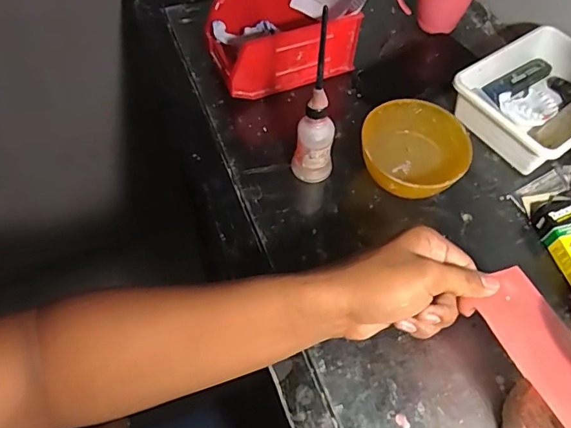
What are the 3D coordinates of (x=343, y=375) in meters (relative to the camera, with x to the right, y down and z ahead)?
(0.051, 0.135, 0.434)

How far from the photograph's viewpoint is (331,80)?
0.61 meters

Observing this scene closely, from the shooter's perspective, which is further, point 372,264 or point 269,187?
point 269,187

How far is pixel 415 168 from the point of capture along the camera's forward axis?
0.54 m

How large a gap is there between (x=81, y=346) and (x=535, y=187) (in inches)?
18.29

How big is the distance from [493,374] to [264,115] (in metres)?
0.36

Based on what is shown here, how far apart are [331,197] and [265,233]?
0.08m

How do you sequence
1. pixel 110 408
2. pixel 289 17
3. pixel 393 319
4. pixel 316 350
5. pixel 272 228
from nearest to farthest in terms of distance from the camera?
pixel 393 319
pixel 110 408
pixel 316 350
pixel 272 228
pixel 289 17

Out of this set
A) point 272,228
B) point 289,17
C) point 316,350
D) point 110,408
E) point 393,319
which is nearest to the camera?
point 393,319

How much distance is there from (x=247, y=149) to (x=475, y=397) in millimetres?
331

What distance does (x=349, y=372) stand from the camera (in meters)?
0.43

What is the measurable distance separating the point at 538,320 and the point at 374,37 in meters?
0.47

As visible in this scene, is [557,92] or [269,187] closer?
[269,187]

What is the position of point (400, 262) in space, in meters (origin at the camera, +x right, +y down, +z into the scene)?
(0.083, 0.034, 0.355)

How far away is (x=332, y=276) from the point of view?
36.1 cm

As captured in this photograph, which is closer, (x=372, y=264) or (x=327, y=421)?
(x=372, y=264)

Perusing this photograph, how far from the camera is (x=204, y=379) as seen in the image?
15.54 inches

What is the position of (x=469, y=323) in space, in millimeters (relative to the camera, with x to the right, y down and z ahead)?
(169, 98, 456)

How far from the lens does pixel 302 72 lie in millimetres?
582

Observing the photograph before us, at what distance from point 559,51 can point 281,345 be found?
0.51m

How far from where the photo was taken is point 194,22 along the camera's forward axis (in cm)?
65.3

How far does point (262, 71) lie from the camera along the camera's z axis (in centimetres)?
55.8

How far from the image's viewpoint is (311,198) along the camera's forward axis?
521mm
